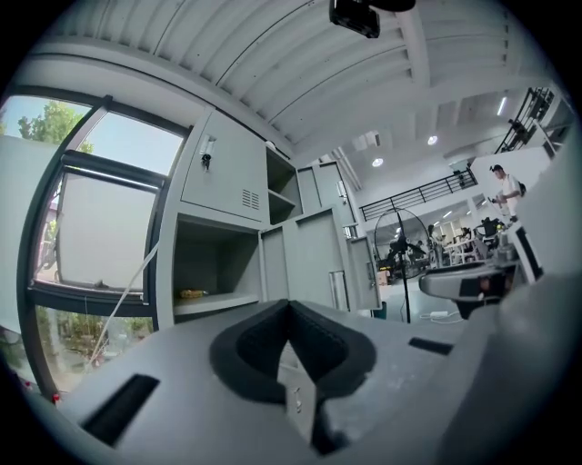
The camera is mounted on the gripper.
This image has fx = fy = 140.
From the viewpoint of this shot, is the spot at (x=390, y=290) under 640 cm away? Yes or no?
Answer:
yes
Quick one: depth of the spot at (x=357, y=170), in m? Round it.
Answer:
About 5.03 m from the camera.
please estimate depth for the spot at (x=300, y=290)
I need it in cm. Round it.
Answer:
Estimated at 32 cm.
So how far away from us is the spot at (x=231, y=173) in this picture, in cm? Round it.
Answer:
The camera is 40 cm from the spot at (x=231, y=173).
